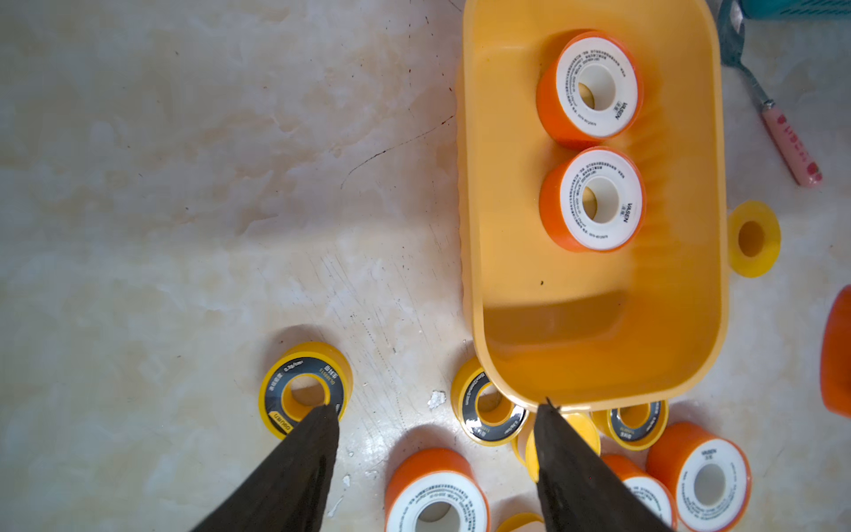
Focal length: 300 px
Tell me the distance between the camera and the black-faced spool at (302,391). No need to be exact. Around 0.20 meters.
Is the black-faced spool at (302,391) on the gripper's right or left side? I'd say left.
